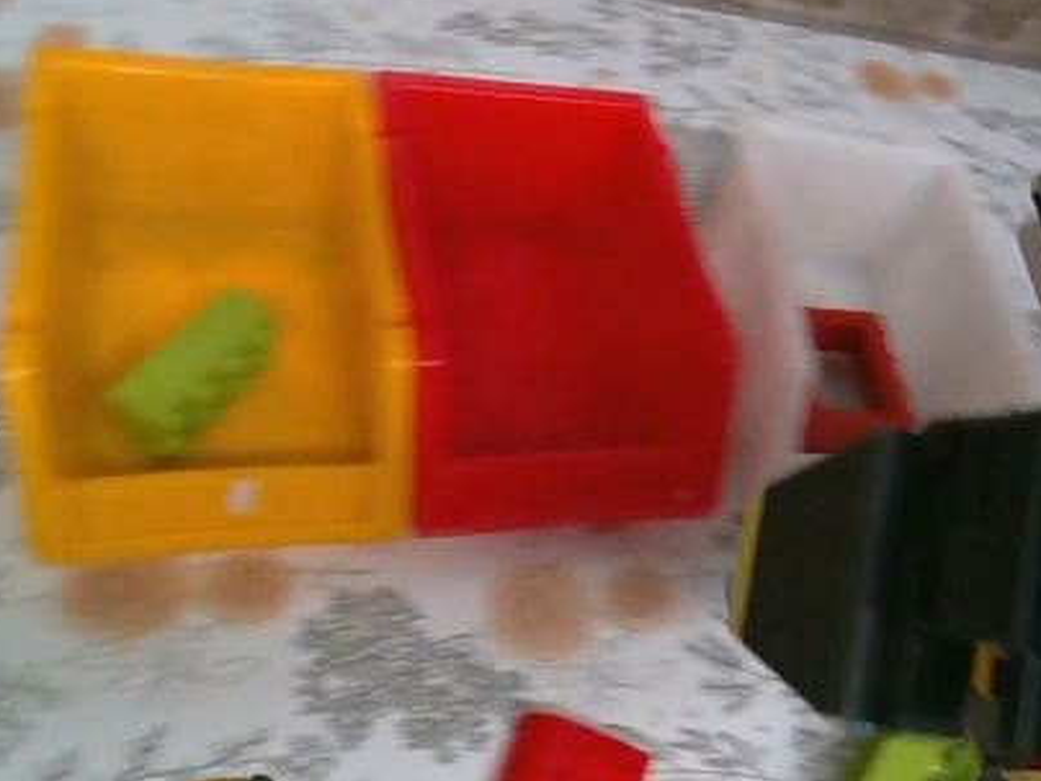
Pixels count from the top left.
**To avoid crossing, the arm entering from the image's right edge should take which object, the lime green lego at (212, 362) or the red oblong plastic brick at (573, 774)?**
the red oblong plastic brick

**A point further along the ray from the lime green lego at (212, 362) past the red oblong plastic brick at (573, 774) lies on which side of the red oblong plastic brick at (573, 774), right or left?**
right

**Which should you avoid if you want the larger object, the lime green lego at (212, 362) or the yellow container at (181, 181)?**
the lime green lego

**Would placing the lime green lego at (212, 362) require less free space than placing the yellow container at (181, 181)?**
yes

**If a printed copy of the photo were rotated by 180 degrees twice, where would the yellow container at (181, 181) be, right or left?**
left

